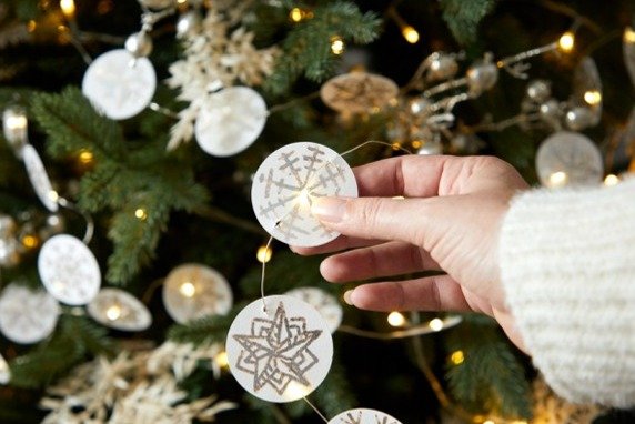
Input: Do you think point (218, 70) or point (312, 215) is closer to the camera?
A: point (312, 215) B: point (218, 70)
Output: A
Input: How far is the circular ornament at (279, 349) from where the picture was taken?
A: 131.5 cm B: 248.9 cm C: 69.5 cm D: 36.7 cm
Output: C
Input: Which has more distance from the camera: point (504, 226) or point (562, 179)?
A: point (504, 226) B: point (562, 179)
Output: B
